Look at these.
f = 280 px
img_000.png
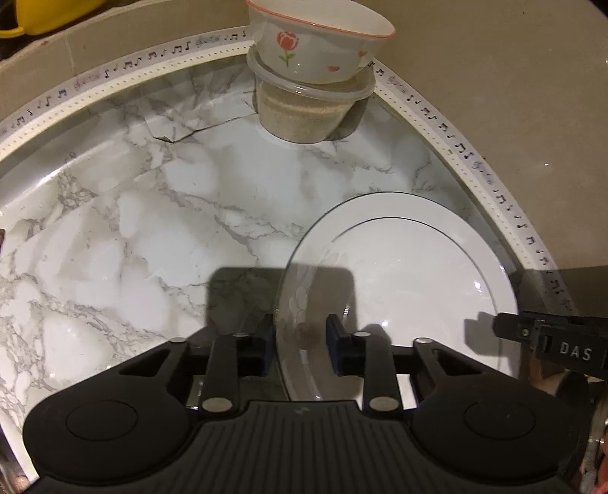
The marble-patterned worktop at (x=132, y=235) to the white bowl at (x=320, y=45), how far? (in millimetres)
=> 182
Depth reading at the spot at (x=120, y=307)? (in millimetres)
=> 160
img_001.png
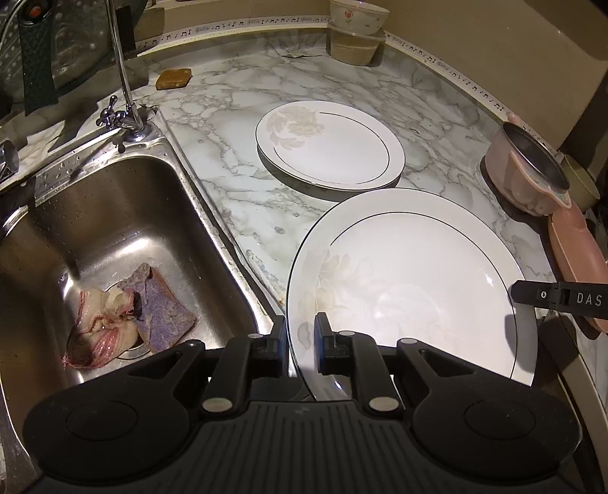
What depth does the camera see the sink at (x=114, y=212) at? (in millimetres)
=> 333
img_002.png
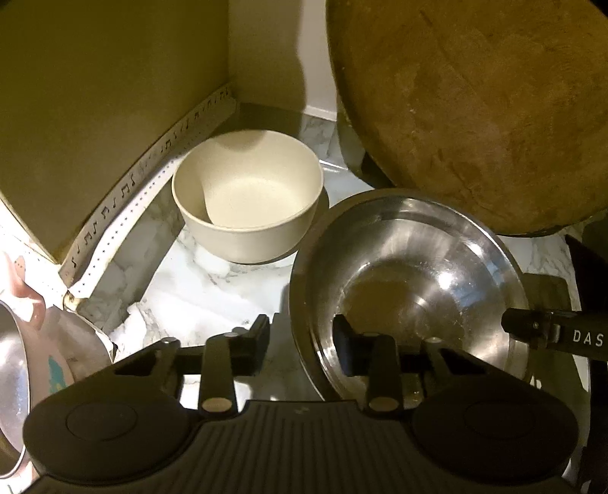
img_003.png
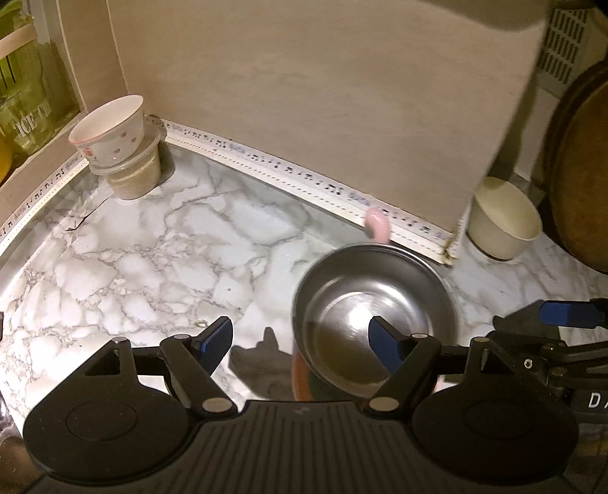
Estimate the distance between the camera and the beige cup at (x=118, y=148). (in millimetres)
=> 275
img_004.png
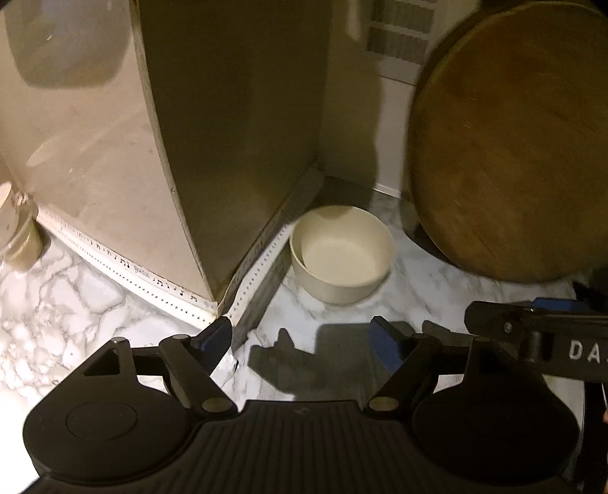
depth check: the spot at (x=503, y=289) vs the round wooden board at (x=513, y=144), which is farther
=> spot at (x=503, y=289)
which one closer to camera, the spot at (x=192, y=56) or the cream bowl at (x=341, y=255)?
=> spot at (x=192, y=56)
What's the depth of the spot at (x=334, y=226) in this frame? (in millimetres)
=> 346
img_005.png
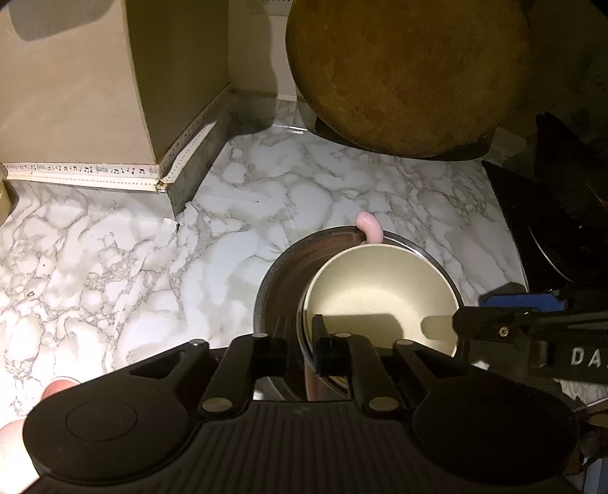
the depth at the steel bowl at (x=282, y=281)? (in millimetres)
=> 223
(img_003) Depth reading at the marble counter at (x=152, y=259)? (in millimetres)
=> 299
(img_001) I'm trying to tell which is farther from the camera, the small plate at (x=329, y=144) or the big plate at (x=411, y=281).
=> small plate
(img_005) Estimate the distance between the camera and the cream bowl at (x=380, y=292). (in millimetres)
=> 206
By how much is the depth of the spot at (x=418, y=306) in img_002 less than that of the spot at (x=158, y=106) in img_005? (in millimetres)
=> 45
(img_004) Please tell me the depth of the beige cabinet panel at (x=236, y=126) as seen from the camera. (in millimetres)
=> 164
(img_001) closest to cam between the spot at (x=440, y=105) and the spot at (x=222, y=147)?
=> spot at (x=222, y=147)
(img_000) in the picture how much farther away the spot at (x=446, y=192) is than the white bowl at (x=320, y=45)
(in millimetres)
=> 87
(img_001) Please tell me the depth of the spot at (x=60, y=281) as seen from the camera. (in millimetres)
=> 308
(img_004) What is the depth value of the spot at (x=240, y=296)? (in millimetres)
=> 250
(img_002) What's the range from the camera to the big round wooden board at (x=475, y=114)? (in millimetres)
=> 167
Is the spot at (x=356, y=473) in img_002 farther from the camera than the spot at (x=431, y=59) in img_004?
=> No.
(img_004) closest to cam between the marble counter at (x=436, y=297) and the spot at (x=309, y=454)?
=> spot at (x=309, y=454)
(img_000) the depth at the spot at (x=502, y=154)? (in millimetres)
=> 183
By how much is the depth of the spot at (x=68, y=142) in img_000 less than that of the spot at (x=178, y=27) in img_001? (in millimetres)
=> 138
